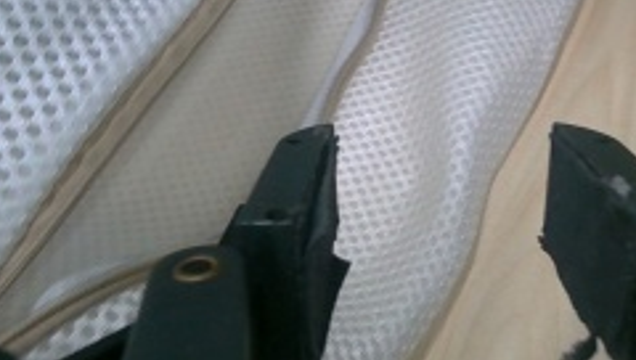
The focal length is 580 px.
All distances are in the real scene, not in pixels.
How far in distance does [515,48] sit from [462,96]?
30 millimetres

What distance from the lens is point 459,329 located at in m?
0.169

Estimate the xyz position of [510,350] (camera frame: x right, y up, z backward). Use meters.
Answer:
(0.056, -0.050, -0.165)

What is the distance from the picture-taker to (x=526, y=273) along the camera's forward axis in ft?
0.567

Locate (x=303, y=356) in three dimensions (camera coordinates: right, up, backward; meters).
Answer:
(-0.002, -0.023, -0.080)

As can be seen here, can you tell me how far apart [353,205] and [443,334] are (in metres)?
0.046

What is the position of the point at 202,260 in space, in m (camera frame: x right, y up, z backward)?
(-0.014, -0.010, -0.075)

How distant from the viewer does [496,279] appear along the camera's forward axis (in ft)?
0.568

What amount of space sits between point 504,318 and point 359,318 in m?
0.044

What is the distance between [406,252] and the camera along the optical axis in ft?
0.553

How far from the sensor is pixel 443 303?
170 mm

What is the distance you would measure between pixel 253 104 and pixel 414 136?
51 mm

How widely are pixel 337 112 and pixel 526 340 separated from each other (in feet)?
0.295

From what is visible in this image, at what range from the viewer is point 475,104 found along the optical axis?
182mm

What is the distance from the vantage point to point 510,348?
0.165 metres

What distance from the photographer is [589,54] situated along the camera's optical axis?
0.200 metres

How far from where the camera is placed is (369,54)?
19.3 centimetres

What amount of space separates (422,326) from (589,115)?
95 mm
